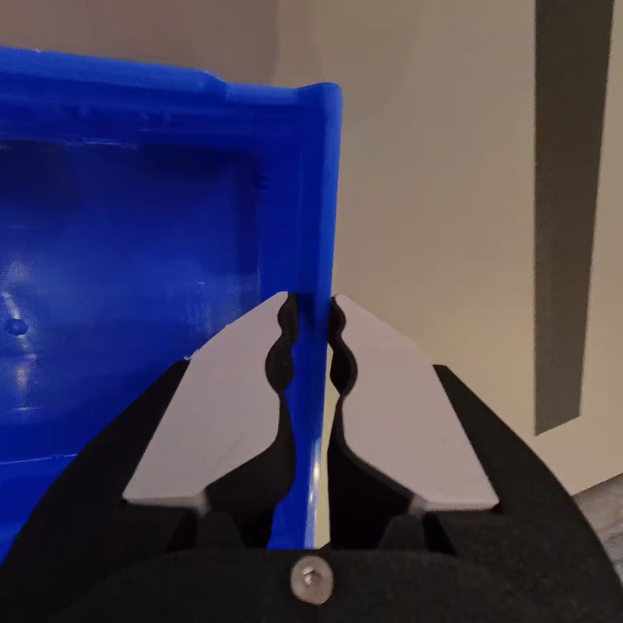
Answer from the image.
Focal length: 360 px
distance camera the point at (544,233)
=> 10in, roughly.
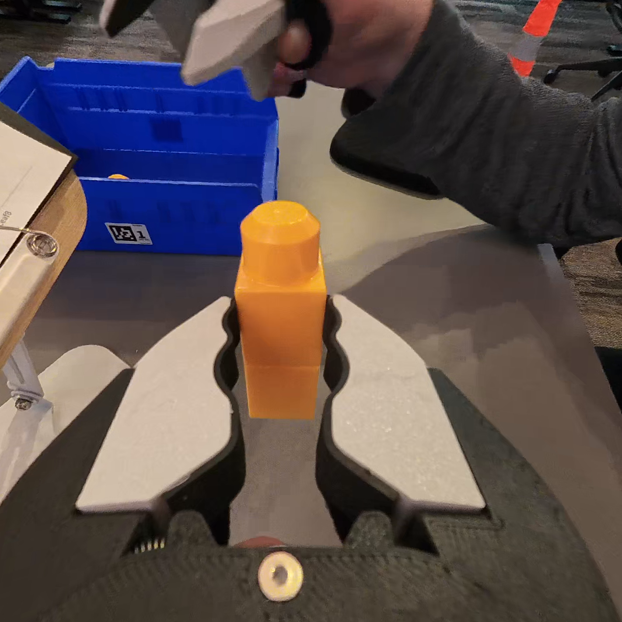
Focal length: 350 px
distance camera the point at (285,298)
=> 5in, roughly.
